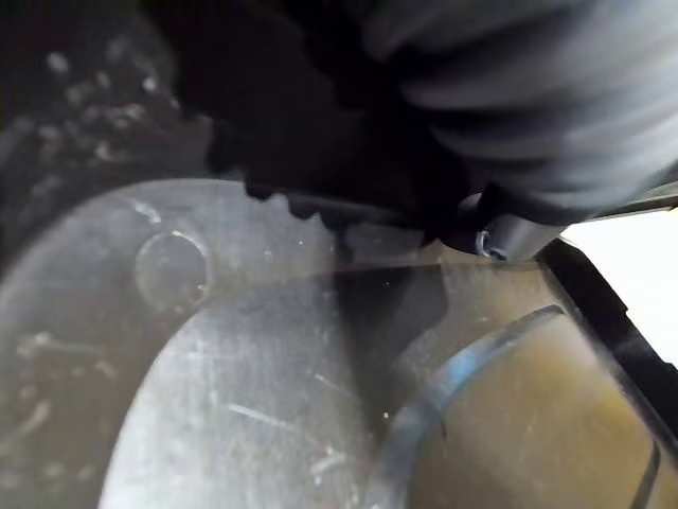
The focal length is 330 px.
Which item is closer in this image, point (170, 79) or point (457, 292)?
point (170, 79)

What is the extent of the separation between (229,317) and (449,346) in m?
0.075

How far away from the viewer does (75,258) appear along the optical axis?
0.207 ft

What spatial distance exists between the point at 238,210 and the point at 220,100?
0.99 inches

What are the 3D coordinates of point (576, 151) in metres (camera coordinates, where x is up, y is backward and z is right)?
(0.022, -0.061, 0.042)

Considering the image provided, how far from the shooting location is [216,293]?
0.077m

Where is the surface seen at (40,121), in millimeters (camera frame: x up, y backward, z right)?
(26, -57, -53)

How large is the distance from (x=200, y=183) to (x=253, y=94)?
2.5 cm

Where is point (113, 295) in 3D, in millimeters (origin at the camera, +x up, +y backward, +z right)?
(-4, -65, -46)

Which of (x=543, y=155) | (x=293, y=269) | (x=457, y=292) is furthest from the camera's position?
(x=457, y=292)

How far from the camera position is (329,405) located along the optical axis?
0.082m

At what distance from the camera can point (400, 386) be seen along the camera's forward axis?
0.321ft

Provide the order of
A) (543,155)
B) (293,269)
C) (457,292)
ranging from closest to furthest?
(543,155) < (293,269) < (457,292)

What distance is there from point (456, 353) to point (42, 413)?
0.107 m

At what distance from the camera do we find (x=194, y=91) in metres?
0.067

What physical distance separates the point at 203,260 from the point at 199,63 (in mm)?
40

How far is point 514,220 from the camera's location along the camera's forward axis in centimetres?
9.3

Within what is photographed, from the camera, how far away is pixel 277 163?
0.275 ft

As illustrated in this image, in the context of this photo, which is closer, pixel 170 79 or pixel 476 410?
pixel 170 79

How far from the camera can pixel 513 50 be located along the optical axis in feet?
0.161

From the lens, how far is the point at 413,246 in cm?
11.4

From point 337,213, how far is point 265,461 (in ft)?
0.215
